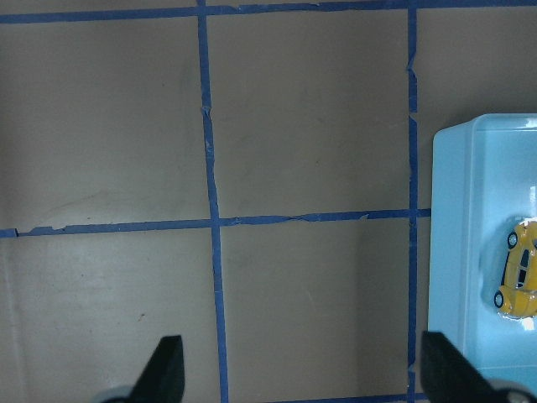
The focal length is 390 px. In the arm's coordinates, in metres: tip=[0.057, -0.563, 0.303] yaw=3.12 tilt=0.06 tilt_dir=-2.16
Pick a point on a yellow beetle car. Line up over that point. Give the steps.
Yellow beetle car: at (515, 298)
Spot straight below the gripper: (273, 234)
Gap right in the image ≈ 0.280 m
Gap up in the image ≈ -0.078 m
Image right, in the arm's axes = (cos(yaw), sin(yaw)) = (cos(3.12), sin(3.12)) = (-1.000, 0.022)
Image up, in the arm's axes = (-sin(yaw), cos(yaw)) = (-0.022, -1.000)
Move = gap right * image right + gap up * image up = 0.280 * (-1.000, 0.022) + (-0.078) * (-0.022, -1.000) = (-0.278, 0.084) m
Goal = tip + move = (0.057, -0.563) + (-0.278, 0.084) = (-0.221, -0.479) m
Distance to move = sqrt((-0.278)^2 + 0.084^2) = 0.290 m
Lined up before the move (within 0.02 m)? 0.290 >= 0.02, so no
